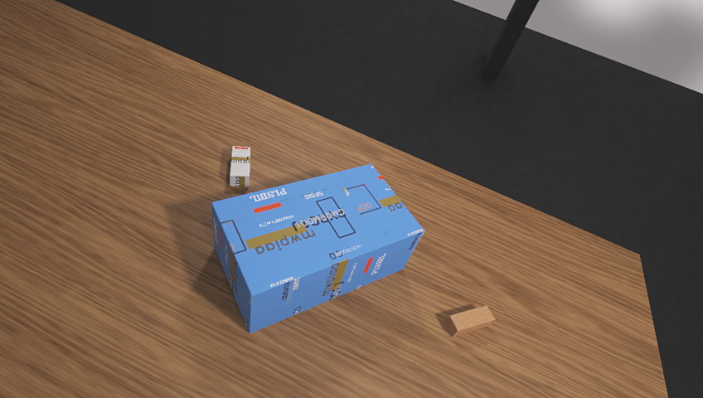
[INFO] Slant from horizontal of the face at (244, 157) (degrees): 1
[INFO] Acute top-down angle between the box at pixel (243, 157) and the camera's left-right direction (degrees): 81
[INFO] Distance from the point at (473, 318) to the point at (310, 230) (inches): 9.2
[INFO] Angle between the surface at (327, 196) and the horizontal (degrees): 0
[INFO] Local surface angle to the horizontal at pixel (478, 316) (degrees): 0
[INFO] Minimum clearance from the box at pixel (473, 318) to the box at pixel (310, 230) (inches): 3.4
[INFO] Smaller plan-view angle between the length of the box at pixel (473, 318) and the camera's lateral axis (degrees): 20
